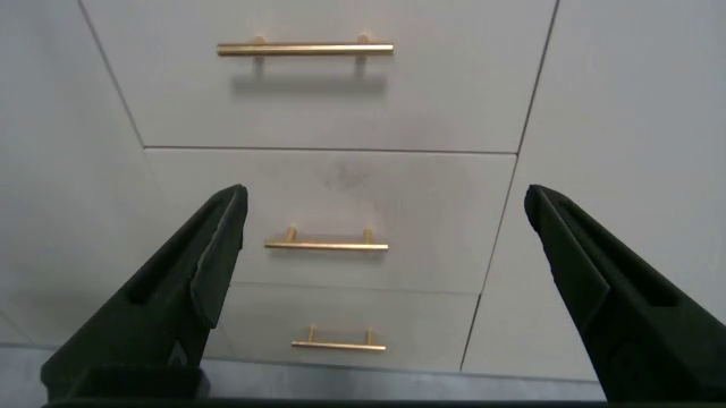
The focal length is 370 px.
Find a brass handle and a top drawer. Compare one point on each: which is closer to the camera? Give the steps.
Brass handle: pixel (366, 346), depth ≈ 59.5 cm
Top drawer: pixel (435, 98), depth ≈ 34.2 cm
Comparison: 34.2 < 59.5
Closer to the camera: top drawer
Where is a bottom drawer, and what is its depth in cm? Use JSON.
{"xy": [416, 322], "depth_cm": 57.9}
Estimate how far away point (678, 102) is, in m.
0.331
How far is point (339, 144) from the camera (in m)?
0.380
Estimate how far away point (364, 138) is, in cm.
37.4
